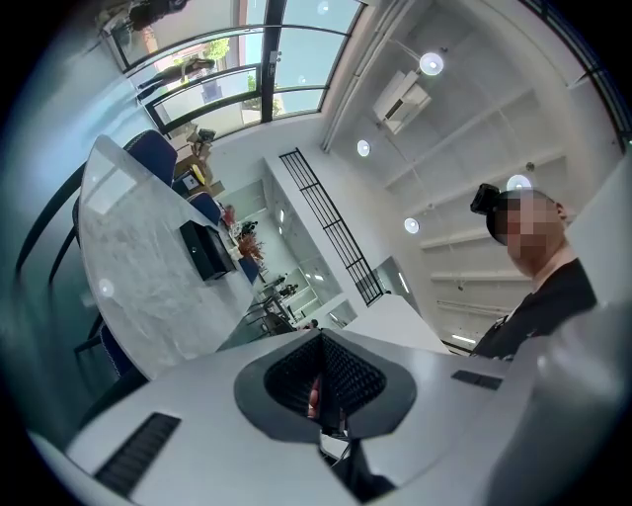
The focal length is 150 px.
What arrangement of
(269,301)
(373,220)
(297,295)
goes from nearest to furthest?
1. (269,301)
2. (373,220)
3. (297,295)

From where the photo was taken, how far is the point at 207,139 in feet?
7.28

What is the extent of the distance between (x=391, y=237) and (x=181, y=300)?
578.2 centimetres

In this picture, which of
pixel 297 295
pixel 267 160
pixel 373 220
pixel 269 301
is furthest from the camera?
pixel 297 295

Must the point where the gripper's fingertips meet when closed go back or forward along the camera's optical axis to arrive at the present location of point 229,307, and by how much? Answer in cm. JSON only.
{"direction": "forward", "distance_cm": 44.4}

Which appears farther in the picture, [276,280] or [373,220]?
[276,280]

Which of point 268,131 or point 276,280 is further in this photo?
point 276,280

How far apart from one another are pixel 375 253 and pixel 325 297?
2.40 meters

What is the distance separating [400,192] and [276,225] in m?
4.92

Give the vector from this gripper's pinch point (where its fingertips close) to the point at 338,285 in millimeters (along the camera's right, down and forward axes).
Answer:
(649, 881, 4562)

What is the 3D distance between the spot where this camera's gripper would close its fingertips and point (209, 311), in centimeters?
46.4

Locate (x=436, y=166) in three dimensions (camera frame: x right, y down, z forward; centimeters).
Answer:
(338.2, -253.2, 320.3)

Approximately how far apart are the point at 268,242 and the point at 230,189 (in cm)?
242.9

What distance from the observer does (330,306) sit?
15.676 ft

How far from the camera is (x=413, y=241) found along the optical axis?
5.33m

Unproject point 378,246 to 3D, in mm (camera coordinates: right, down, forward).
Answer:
(2142, -321, 5022)

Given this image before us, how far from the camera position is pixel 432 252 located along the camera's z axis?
16.447 feet

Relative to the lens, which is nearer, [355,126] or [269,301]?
[269,301]

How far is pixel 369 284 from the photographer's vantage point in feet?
16.24

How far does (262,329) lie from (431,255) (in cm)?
624.4

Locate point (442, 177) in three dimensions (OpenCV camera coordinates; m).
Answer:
(3.579, -2.242, 3.248)

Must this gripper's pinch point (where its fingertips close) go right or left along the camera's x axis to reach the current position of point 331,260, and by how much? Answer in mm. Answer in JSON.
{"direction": "right", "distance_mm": 421}

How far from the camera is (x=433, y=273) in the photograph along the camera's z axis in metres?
5.33

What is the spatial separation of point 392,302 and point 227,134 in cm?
637.8

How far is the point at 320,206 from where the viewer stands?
4.63 m

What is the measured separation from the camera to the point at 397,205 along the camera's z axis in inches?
209.64

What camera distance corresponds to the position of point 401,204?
5.11 meters
